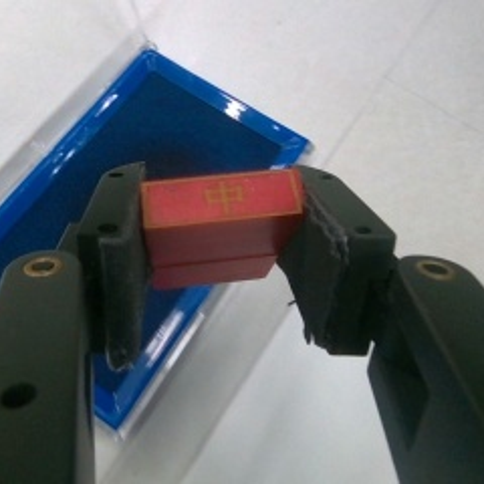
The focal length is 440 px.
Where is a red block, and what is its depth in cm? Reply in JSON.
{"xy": [222, 218], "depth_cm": 7.8}
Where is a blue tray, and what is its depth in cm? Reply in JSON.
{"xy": [166, 122], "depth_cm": 18.1}
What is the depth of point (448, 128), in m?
0.206
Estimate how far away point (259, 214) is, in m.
0.079
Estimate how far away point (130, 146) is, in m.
0.176
